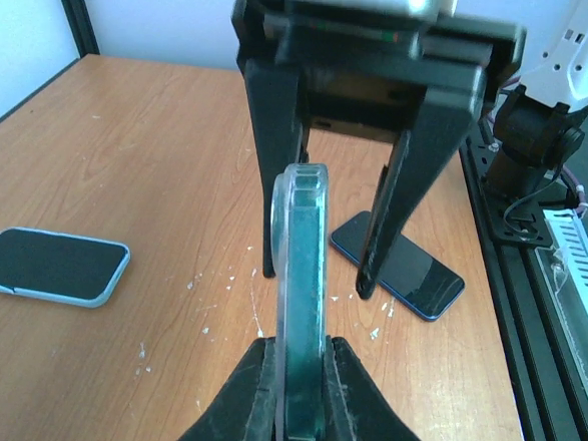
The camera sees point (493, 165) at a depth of five hundred twelve millimetres.
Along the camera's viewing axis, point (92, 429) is three hundred eleven millimetres out.
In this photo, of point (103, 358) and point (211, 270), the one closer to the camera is point (103, 358).
